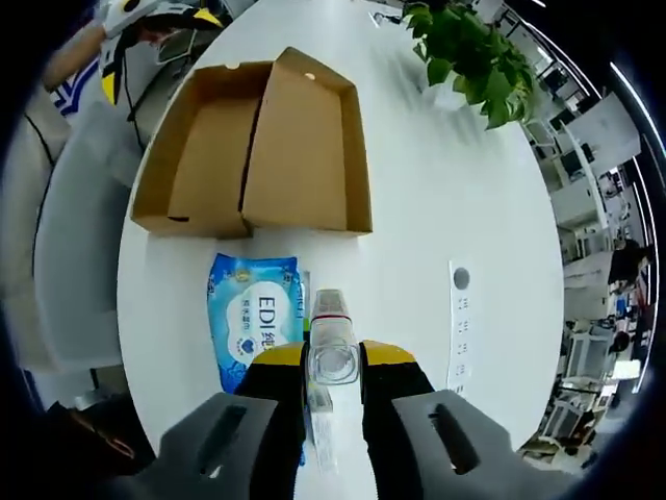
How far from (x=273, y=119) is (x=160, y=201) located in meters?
0.20

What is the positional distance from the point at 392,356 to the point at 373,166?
32.5cm

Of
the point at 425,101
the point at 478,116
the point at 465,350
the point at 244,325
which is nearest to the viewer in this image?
the point at 244,325

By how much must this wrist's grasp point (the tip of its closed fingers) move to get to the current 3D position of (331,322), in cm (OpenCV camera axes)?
(-1.3, -0.6, 0.9)

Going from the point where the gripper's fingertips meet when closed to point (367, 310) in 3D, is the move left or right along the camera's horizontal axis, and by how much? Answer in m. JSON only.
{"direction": "right", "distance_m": 0.036}

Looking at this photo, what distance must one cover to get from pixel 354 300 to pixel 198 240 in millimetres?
239

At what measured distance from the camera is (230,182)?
295mm

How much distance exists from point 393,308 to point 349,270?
8.9cm

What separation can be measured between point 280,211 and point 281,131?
0.11 m

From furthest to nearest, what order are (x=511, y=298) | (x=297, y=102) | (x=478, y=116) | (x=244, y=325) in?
(x=478, y=116) > (x=511, y=298) > (x=297, y=102) > (x=244, y=325)

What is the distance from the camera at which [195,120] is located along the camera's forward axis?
300 mm

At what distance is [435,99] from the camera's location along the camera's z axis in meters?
0.42

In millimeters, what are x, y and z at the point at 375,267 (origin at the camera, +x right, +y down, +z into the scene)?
(59, 30, 313)

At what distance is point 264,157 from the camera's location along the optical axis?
23.1 centimetres

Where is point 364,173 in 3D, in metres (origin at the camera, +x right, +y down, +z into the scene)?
(0.043, -0.102, 0.295)

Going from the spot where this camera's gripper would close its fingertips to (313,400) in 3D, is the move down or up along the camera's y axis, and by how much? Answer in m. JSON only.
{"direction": "down", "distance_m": 0.137}

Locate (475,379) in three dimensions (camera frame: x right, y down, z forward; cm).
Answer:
(27.7, 26.3, 30.5)

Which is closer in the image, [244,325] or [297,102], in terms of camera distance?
[244,325]

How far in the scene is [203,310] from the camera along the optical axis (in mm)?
254

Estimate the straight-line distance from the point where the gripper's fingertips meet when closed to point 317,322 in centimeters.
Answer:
2.6

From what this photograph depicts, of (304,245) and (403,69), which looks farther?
(403,69)

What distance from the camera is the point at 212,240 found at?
0.906ft

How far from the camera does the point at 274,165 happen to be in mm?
238

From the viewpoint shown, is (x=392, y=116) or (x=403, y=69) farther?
(x=403, y=69)

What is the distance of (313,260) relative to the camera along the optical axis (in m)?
0.30

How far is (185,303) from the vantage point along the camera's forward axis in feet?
0.82

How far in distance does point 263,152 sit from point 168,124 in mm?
183
